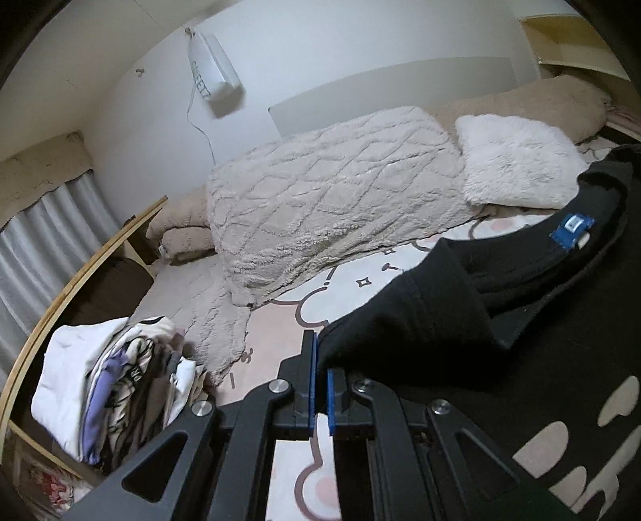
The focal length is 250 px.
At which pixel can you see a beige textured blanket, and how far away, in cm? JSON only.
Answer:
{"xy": [329, 200], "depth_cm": 55.3}

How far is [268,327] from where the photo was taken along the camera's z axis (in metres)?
0.51

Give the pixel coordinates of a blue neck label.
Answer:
[571,231]

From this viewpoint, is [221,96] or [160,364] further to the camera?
[221,96]

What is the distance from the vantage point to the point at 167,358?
0.32 meters

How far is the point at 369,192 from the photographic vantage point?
1.752 feet

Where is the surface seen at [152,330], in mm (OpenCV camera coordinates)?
(-259, 89, 314)

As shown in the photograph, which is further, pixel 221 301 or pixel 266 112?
pixel 266 112

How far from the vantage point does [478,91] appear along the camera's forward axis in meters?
0.67

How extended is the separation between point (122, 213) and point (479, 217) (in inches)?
56.98

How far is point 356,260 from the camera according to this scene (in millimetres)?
555

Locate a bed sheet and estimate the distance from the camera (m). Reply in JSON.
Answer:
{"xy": [281, 321], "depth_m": 0.509}

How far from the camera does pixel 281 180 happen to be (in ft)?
1.91

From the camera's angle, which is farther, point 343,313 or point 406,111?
point 406,111

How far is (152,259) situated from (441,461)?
1014 mm

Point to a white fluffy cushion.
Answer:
[517,160]

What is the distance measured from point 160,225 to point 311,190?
0.51 metres

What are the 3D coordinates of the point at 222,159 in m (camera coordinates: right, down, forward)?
(-0.384, -0.457, 0.858)

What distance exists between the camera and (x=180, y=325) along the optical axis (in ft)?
1.57

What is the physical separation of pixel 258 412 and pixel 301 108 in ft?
3.14

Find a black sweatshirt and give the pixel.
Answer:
(501, 345)

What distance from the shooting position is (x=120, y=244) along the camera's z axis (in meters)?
0.62
